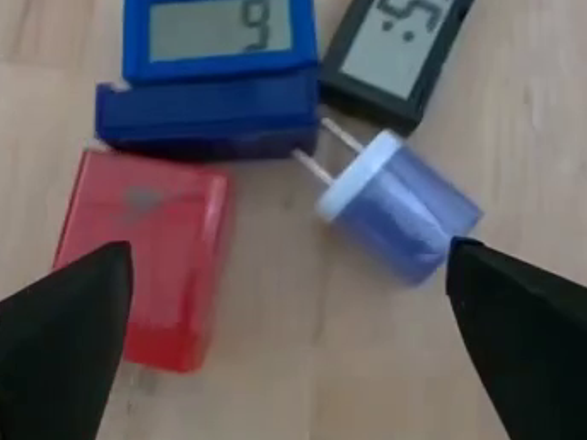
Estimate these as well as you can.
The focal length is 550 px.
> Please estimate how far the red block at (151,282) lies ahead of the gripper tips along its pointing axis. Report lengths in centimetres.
Something like 3.1 cm.
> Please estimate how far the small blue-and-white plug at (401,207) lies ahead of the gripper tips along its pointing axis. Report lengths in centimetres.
Something like 3.5 cm.
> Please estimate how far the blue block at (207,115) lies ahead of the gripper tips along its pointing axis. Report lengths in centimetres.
Something like 5.0 cm.
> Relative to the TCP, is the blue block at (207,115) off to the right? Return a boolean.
False
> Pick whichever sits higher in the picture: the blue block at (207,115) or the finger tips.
The blue block at (207,115) is higher in the picture.
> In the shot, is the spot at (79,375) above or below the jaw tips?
In the shot, the spot at (79,375) is below the jaw tips.
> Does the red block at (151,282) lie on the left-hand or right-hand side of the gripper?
Hmm, left.
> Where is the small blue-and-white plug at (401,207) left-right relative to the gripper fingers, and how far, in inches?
Roughly 1.3 in right.
